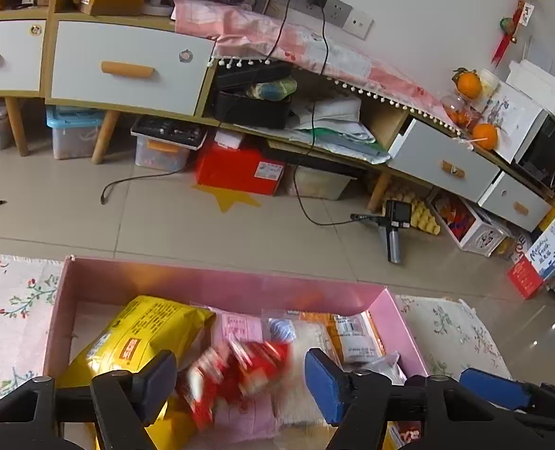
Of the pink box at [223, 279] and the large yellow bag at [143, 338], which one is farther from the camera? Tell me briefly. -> Probably the pink box.
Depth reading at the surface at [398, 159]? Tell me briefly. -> Approximately 97.4 cm.
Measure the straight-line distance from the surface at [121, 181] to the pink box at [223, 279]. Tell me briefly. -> Roughly 71.9 cm in a straight line.
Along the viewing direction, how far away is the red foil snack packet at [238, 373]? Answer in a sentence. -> I'd say 17.2 cm.
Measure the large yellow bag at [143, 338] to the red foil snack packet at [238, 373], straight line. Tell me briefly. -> About 5.3 cm apart.
